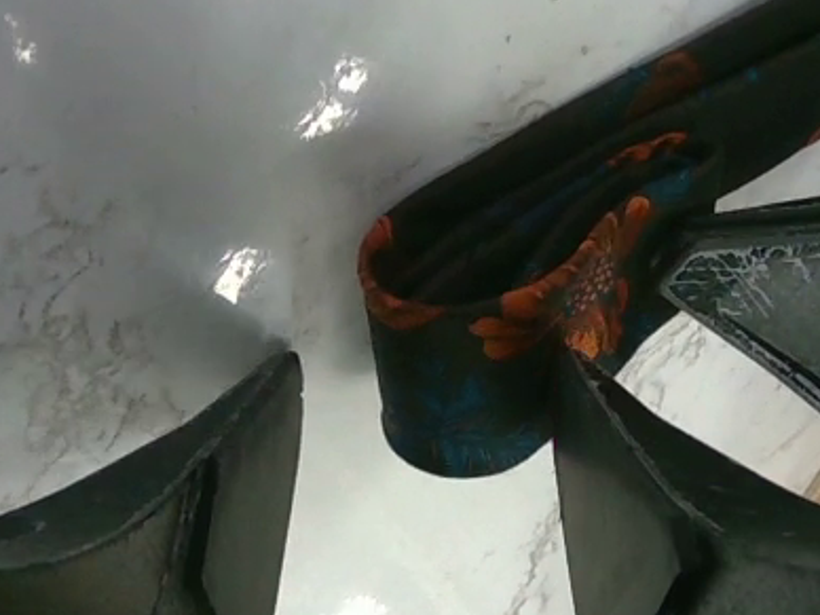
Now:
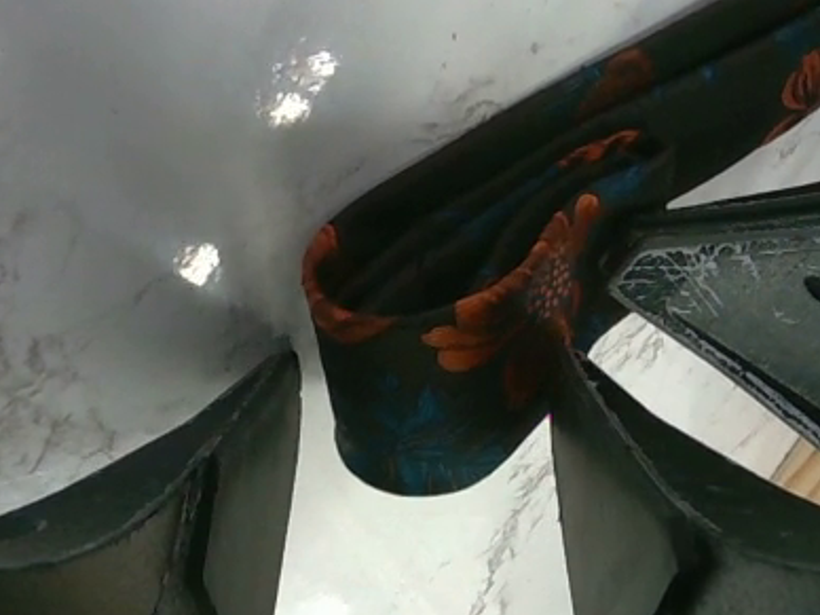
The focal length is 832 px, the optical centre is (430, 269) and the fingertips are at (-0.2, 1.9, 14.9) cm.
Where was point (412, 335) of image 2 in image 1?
[459, 325]
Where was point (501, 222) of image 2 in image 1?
[551, 219]
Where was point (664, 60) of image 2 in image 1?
[710, 62]
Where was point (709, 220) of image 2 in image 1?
[760, 223]
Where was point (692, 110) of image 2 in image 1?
[737, 112]
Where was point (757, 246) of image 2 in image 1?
[809, 249]
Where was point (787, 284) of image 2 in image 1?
out of view
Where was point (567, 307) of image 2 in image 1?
[608, 303]
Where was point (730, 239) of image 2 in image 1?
[781, 242]
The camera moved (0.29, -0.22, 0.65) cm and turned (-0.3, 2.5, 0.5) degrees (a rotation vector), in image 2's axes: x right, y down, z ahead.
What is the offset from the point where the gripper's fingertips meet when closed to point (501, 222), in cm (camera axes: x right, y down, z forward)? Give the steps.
Match in image 1: (551, 219)
Lens distortion: small
Corrected for the turn = (551, 219) rotated by (0.3, -2.5, -0.5) degrees = (514, 214)
Parallax in x = 514 − 501 = 13 px
Pixels from centre = 514 − 430 = 84 px
Depth = (focal length × move right − pixels from centre × move ahead) / parallax = (832 × 0.29 − 84 × 0.65) / 13 = (241.28 − 54.6) / 13 = 186.68 / 13 = 14.4 cm
Right of the camera = (x − centre x) × depth / focal length = (501 − 430) × 14.4 / 832 = 1.2 cm
Down from the camera = (y − centre y) × depth / focal length = (222 − 269) × 14.4 / 832 = -0.8 cm
From the fingertips = (right, down, depth) − fingertips = (1.2, -0.8, 14.4) − (-0.2, 1.9, 14.9) = (1.4, -2.7, -0.5) cm
Between the fingers? no
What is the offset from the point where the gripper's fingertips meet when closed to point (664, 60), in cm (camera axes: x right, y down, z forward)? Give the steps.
Match in image 1: (710, 62)
Lens distortion: small
Corrected for the turn = (710, 62) rotated by (0.3, -2.5, -0.5) degrees = (669, 58)
Parallax in x = 669 − 664 = 5 px, too small to triangulate
Estimated depth ≈ 17.2 cm
Right of the camera = (x − centre x) × depth / focal length = (664 − 430) × 17.2 / 832 = 4.8 cm
Down from the camera = (y − centre y) × depth / focal length = (60 − 269) × 17.2 / 832 = -4.3 cm
From the fingertips = (right, down, depth) − fingertips = (4.8, -4.3, 17.2) − (-0.2, 1.9, 14.9) = (5.0, -6.2, 2.3) cm
Between the fingers? no
